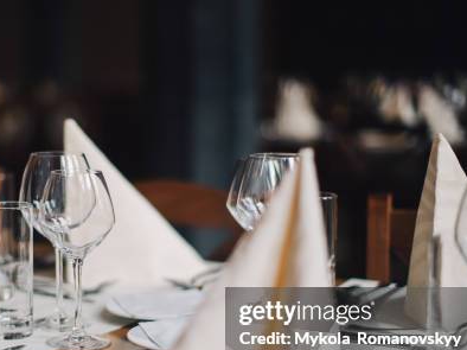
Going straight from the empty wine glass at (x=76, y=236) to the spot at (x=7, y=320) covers fourteen centimetres.
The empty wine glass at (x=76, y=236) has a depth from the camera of one hundred fifty-three centimetres.
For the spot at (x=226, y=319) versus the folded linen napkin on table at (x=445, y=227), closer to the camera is the spot at (x=226, y=319).
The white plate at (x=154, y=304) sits one hundred sixty-eight centimetres from the camera.
